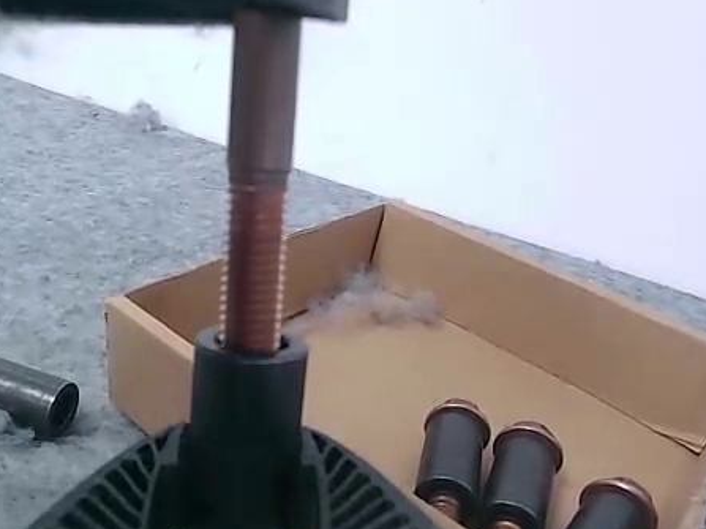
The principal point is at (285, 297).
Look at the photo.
Estimate where the copper bolt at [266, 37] is relative to the camera in 3D, returning x, y, z in cm with axes x right, y down, z forward.
(-0.2, -3.6, 10.0)

